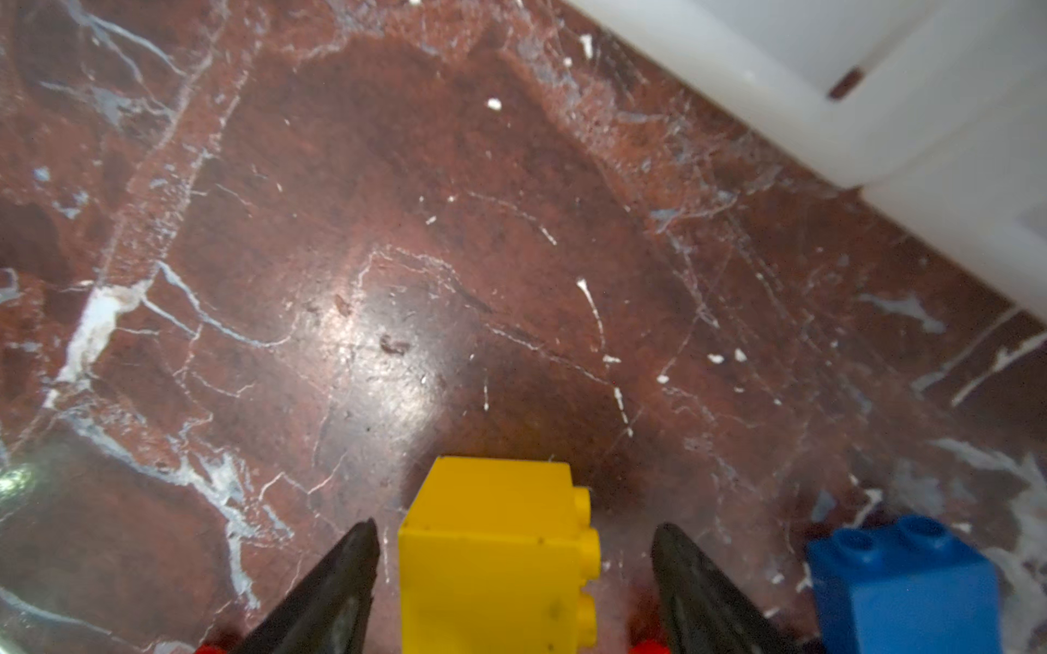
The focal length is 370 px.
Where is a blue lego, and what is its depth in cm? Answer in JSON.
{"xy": [907, 591], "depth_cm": 8.7}
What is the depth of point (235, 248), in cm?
10.5
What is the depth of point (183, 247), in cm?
10.6
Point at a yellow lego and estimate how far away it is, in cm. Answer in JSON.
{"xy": [499, 541], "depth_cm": 7.6}
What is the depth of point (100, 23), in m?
0.099
